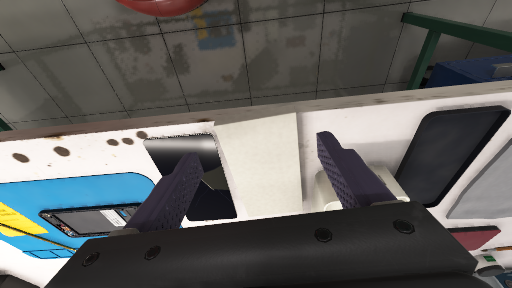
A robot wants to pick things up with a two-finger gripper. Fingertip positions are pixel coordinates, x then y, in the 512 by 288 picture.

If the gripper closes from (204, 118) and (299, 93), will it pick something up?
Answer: No

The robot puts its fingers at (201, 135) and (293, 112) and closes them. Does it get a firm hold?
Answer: No

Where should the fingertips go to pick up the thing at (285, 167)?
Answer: [[231, 182], [305, 157]]

